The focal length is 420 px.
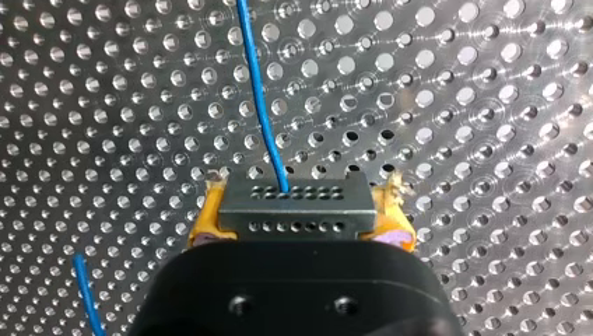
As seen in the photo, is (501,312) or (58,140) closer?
(501,312)

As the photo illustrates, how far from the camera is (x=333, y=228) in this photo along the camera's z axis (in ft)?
0.37

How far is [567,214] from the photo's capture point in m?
0.23

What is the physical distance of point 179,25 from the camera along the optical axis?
0.24m

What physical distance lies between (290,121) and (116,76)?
0.11 metres

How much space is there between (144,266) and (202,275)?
0.26m

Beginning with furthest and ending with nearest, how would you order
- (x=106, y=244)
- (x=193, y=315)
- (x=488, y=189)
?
(x=106, y=244) > (x=488, y=189) > (x=193, y=315)

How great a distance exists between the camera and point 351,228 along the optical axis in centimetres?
11.3

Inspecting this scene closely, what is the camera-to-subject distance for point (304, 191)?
0.392ft

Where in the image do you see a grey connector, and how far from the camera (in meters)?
[294,203], 0.114 meters

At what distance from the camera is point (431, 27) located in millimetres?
210

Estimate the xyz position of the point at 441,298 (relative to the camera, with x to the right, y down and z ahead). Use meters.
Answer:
(0.027, 0.023, 0.077)

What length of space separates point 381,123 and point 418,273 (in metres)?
0.16

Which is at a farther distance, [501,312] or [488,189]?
[501,312]

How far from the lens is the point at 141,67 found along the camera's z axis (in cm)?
25.3

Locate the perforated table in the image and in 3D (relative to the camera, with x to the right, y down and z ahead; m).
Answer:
(490,105), at (0.100, -0.035, 0.216)

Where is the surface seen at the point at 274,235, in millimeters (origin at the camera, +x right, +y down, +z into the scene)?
(-6, 17, 117)

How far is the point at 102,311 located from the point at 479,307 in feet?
0.92

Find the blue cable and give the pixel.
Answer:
(259,105)

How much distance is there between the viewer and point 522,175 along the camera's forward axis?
0.23 m
